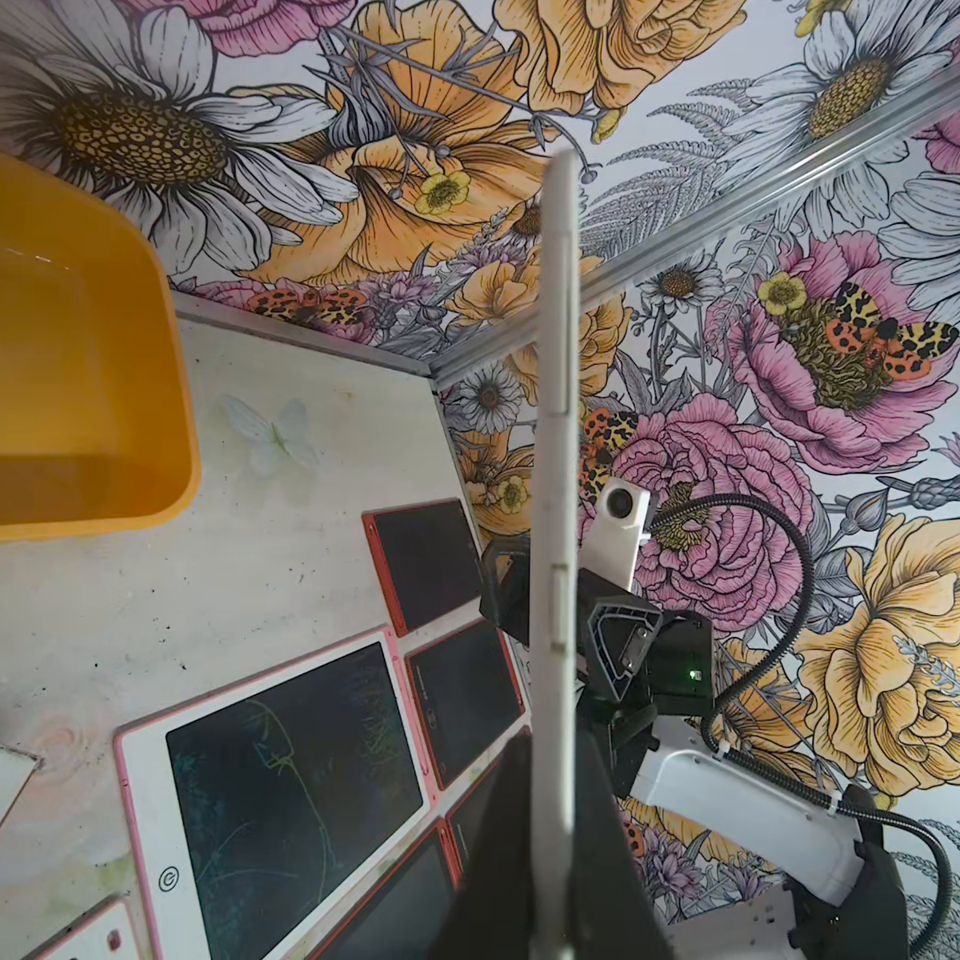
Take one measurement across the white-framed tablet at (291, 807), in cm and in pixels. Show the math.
Actual span ≈ 27.0 cm
Edges: (137, 867), (421, 757)
Span in pixels = √((421 − 137)² + (867 − 757)²) = 305 px
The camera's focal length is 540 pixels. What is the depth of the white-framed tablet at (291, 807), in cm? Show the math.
Distance = focal length × actual span / span in pixels = 540 × 27.0 / 305 = 47.8 cm
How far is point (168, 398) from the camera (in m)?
0.411
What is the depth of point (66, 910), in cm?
31.5
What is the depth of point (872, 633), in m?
0.743
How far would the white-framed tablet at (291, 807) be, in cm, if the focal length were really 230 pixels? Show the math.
Distance = focal length × actual span / span in pixels = 230 × 27.0 / 305 = 20.4 cm
